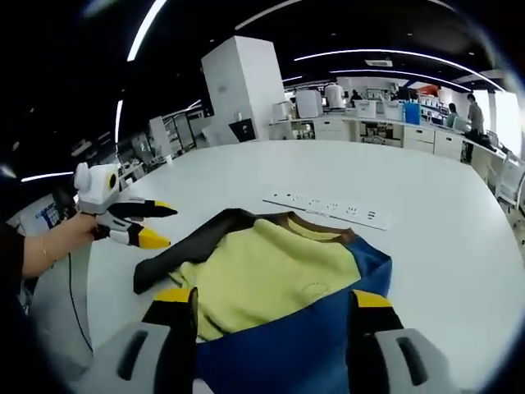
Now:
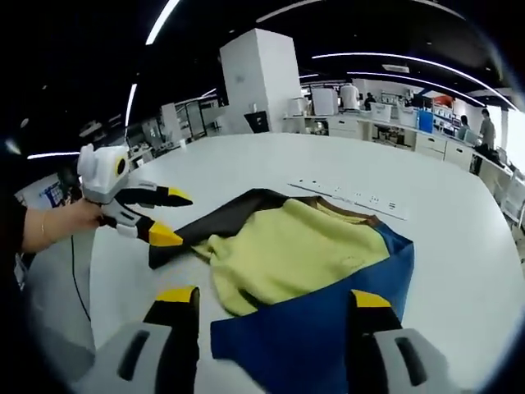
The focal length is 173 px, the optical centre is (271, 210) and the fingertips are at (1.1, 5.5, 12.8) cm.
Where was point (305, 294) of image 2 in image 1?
[266, 322]
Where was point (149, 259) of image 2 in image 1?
[134, 285]
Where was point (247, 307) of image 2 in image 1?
[214, 333]
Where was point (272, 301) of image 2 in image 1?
[235, 330]
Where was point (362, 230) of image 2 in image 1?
[332, 249]
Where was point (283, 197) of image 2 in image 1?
[253, 217]
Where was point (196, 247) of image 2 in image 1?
[172, 273]
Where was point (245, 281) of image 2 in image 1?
[209, 311]
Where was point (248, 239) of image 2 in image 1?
[218, 264]
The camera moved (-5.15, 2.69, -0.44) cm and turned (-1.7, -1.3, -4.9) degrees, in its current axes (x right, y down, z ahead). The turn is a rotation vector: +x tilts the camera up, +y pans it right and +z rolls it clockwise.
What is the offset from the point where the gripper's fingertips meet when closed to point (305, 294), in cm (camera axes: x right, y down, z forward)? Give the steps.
Match in image 1: (266, 322)
Lens distortion: too large to triangulate
Depth: about 17.2 cm
Right of the camera: about 3.8 cm
Down from the camera: about 9.2 cm
From the fingertips = (right, down, depth) - fingertips = (3.8, 9.2, 17.2) - (1.1, 5.5, 12.8) = (2.7, 3.7, 4.4) cm
Between the fingers? no
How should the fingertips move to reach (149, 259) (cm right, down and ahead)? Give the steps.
Match in image 1: (134, 285)
Lens distortion: too large to triangulate
Depth: about 24.9 cm
Right of the camera: about -22.1 cm
Down from the camera: about 8.9 cm
From the fingertips = (right, down, depth) - fingertips = (-22.1, 8.9, 24.9) - (1.1, 5.5, 12.8) = (-23.2, 3.4, 12.1) cm
Between the fingers? no
